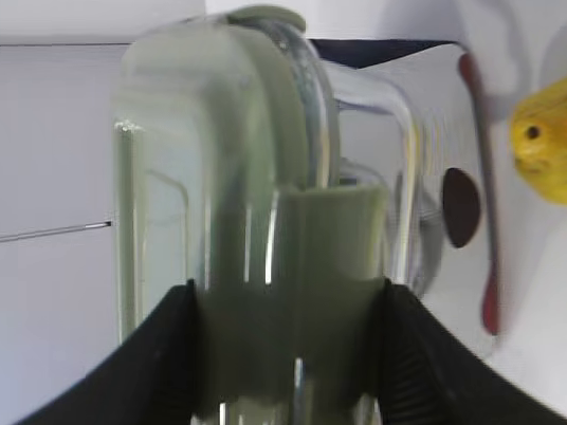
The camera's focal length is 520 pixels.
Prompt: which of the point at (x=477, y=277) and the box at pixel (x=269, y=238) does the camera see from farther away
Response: point at (x=477, y=277)

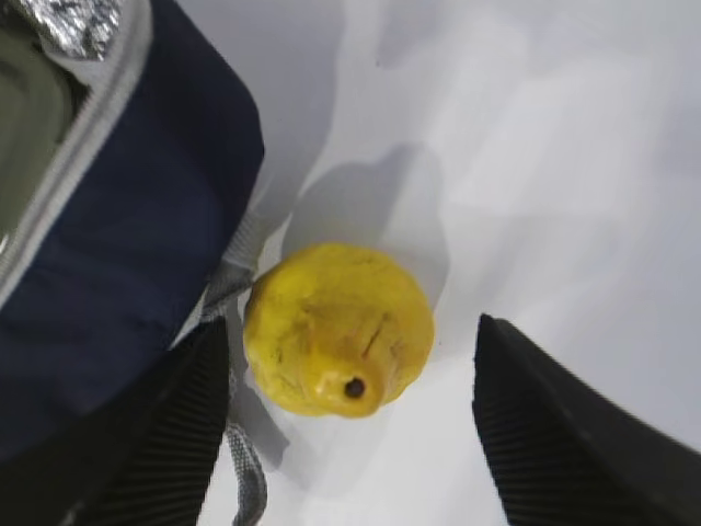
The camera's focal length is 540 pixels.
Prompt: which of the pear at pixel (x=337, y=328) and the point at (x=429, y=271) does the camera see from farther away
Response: point at (x=429, y=271)

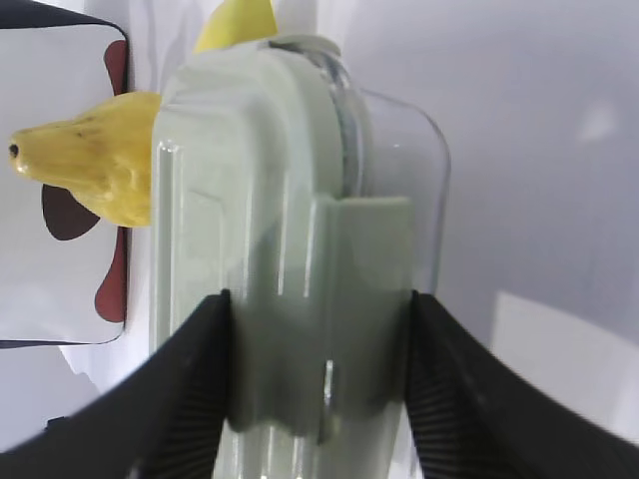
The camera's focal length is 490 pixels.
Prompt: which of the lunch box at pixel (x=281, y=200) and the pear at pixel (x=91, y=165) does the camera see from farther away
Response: pear

